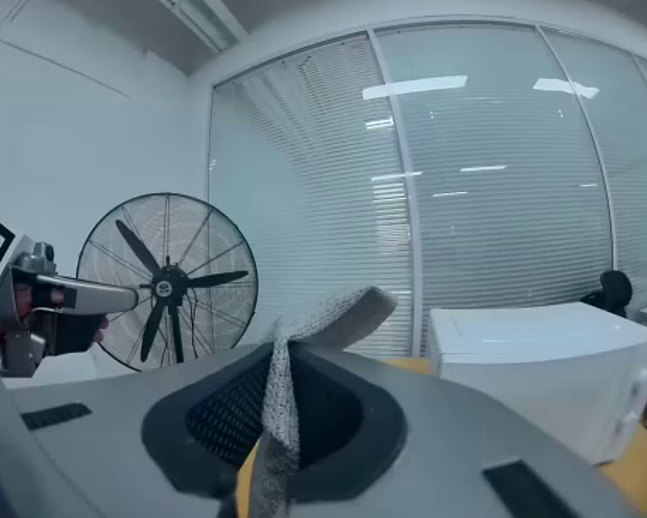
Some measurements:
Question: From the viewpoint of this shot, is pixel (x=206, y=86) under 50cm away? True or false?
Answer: false

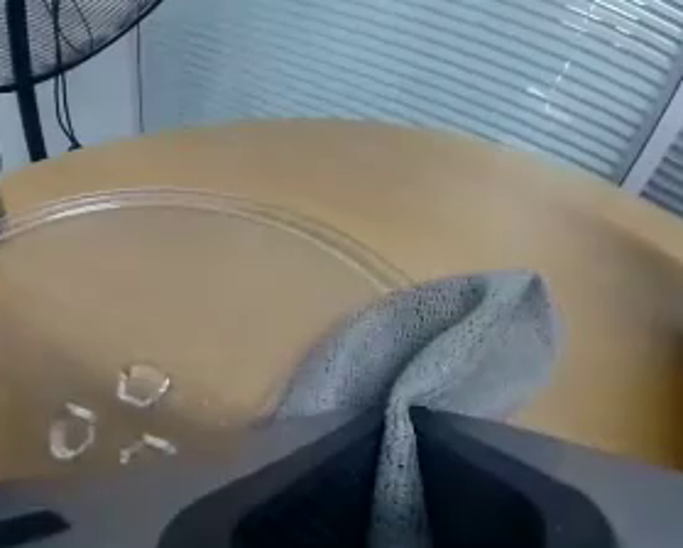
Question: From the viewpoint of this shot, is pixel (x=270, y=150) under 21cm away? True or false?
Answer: false

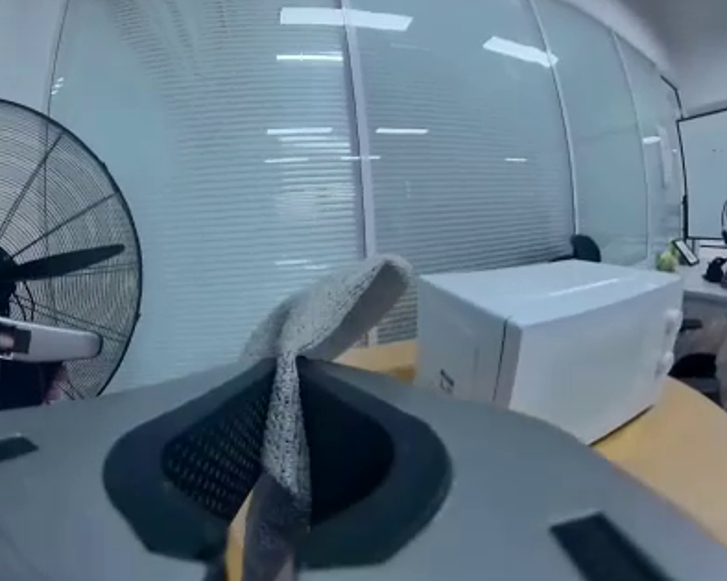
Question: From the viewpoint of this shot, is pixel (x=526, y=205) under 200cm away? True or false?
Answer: true

